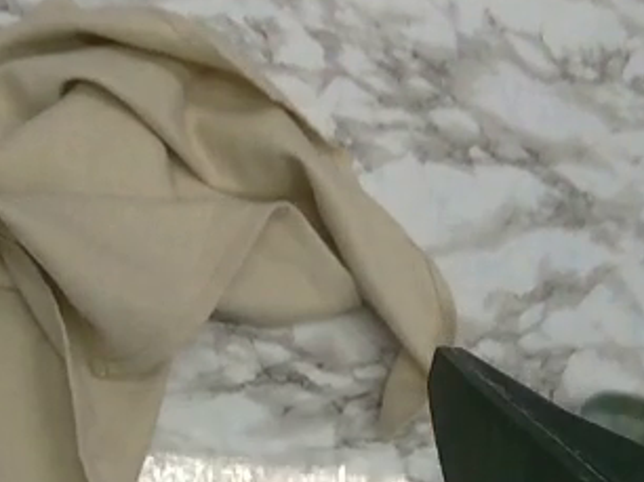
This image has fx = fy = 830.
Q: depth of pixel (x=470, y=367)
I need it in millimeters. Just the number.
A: 134
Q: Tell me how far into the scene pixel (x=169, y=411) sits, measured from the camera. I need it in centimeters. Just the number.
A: 44.7
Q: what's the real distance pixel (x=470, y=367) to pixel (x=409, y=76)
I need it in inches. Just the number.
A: 19.7
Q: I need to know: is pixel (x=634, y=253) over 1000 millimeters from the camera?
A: No.
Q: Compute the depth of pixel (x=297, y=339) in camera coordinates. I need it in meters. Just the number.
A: 0.499
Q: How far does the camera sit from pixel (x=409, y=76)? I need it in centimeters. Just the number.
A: 61.4
